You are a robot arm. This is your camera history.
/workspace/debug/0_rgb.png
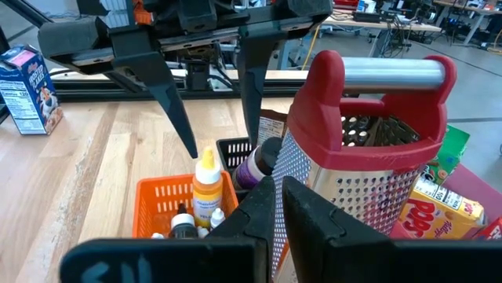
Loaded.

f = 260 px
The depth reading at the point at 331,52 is 165 millimeters.
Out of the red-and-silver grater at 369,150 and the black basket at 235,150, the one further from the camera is the black basket.
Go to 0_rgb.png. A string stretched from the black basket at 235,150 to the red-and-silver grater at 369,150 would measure 253 millimeters.
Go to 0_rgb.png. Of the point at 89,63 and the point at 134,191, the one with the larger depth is the point at 134,191.
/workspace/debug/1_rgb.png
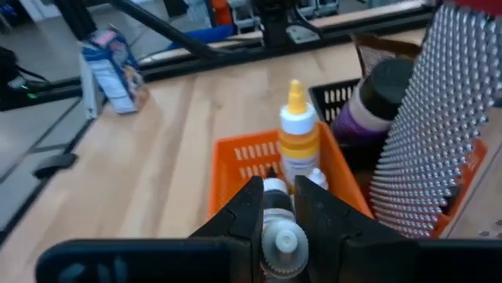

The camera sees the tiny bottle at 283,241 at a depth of 82 millimeters.
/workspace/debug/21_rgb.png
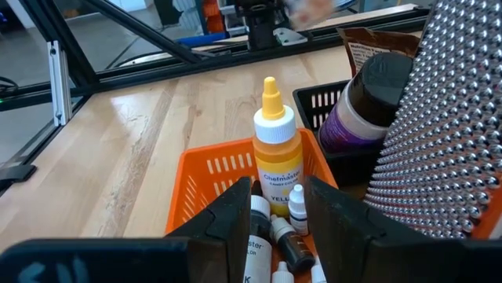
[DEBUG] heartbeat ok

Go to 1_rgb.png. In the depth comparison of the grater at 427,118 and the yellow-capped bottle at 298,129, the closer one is the grater.
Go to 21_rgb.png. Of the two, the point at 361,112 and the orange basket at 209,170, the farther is the orange basket at 209,170.
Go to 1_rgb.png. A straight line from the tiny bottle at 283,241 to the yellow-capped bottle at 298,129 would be 128 millimeters long.
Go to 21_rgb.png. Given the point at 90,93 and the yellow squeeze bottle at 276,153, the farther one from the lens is the point at 90,93.
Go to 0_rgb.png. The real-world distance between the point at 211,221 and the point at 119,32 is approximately 217 millimeters.
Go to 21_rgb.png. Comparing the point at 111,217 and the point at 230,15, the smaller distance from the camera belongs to the point at 111,217.
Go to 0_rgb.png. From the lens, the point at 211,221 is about 298 millimeters away.
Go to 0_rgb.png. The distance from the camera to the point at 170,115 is 173 millimeters.
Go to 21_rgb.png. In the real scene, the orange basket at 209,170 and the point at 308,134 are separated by 92 millimeters, point to point.
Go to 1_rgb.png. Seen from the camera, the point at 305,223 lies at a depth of 86 millimeters.
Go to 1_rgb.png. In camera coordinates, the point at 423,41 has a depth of 132 millimeters.
